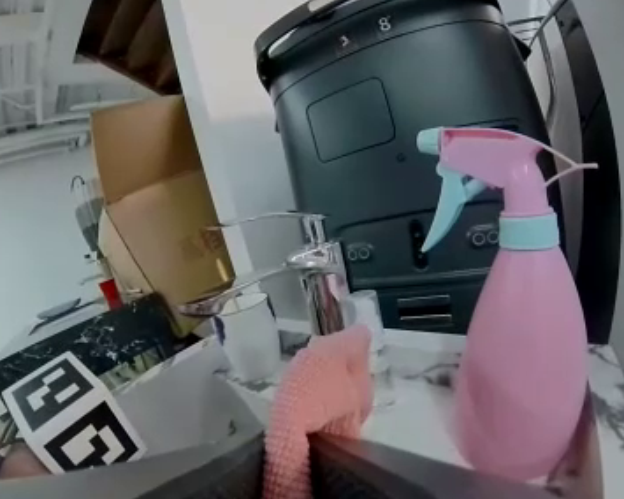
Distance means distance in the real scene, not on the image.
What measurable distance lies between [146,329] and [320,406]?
29.34 inches

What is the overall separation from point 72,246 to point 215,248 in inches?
108.82

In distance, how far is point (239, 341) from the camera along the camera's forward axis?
0.905ft

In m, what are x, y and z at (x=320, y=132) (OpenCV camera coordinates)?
(0.019, -0.234, 0.525)

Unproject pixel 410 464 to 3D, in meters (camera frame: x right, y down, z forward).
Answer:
(0.032, 0.064, 0.063)

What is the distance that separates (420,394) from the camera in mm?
208

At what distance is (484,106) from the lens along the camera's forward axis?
39.3 cm

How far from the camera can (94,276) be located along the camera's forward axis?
3.083 ft

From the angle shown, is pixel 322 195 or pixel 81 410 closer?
pixel 81 410

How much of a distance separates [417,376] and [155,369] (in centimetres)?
30.9

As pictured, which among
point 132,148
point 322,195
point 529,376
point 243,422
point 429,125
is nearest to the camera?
point 529,376

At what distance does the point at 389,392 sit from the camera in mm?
210

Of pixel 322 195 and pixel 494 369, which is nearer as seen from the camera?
pixel 494 369

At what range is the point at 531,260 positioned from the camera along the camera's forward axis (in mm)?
115

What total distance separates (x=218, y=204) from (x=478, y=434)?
762 millimetres

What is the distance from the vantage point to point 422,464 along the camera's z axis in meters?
0.06

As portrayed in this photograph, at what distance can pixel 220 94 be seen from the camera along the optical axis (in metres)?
0.71

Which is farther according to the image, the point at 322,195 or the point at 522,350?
the point at 322,195

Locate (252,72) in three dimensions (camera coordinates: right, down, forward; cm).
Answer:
(-18.4, -59.3, 81.5)

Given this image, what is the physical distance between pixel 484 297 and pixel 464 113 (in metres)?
0.40

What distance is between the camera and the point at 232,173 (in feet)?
2.35

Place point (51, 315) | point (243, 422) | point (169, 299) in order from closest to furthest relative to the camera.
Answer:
point (243, 422) → point (169, 299) → point (51, 315)

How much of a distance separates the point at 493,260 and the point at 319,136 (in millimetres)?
397
